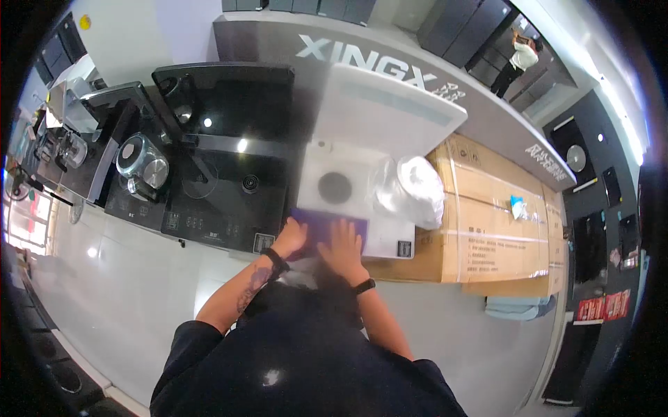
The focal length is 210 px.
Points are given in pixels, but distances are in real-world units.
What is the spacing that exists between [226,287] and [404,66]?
2.555 feet

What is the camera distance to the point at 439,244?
25.22 inches

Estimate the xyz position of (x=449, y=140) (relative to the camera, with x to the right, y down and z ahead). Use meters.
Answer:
(0.504, -0.264, 0.749)

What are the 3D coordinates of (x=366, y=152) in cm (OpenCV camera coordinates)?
(12.0, -16.1, 63.8)

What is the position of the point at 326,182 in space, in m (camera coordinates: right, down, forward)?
(-0.004, -0.065, 0.635)

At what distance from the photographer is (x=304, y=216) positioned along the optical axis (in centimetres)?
60.2

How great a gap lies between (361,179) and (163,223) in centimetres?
63.9

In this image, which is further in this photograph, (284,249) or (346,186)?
(346,186)

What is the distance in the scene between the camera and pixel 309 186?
62.5 centimetres

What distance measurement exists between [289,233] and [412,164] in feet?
1.173

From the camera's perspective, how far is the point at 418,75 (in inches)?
22.50

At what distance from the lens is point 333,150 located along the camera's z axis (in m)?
0.628

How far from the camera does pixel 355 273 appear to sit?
1.592 ft

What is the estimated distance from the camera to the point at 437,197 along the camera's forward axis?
0.451 m

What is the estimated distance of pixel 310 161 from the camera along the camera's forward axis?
0.624 meters

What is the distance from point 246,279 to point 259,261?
5.6 cm

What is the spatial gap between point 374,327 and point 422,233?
0.427m

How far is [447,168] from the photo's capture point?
70.6cm

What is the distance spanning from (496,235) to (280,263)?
32.06 inches
